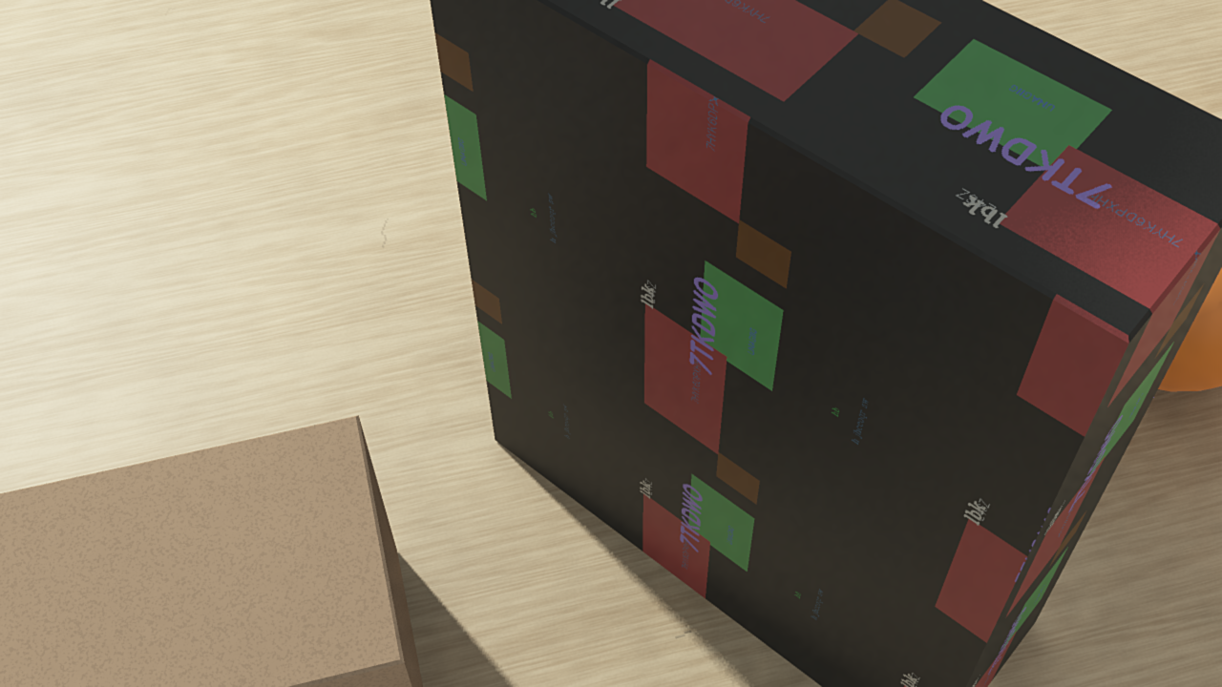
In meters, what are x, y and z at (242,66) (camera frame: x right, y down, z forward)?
(-0.148, -0.112, 0.577)

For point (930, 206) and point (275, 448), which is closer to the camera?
point (930, 206)

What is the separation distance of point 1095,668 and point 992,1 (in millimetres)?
294

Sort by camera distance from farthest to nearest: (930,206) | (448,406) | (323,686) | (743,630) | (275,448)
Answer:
(448,406)
(743,630)
(275,448)
(323,686)
(930,206)

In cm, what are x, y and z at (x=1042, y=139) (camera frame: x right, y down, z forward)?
(8.0, -3.8, 26.6)

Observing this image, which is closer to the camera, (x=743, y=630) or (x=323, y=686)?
(x=323, y=686)

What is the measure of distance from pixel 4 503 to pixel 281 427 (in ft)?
0.381

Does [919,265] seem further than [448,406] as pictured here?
No

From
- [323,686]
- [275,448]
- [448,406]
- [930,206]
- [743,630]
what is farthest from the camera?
[448,406]

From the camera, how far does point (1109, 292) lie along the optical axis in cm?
24.5

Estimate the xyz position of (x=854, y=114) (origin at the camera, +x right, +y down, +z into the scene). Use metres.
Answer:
(0.046, -0.043, 0.271)

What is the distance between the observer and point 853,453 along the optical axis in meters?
0.322

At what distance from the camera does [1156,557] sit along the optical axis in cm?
44.2

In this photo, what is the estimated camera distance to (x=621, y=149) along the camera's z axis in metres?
0.306

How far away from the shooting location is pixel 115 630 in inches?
13.70

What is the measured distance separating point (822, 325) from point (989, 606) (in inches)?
3.17

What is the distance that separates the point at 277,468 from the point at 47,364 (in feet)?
0.523

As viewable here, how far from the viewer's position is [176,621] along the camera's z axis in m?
0.349

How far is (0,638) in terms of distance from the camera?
1.139 feet

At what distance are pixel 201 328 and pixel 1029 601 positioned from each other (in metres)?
0.291

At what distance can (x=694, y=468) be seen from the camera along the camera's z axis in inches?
15.05

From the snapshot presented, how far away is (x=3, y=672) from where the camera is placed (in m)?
0.342

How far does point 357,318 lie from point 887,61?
26.8cm
